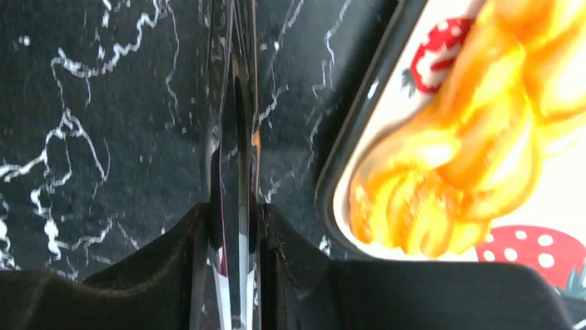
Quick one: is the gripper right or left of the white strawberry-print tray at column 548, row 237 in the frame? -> Left
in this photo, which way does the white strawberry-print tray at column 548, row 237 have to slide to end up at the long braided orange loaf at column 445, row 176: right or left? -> Left
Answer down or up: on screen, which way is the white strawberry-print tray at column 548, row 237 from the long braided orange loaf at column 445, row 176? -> Down
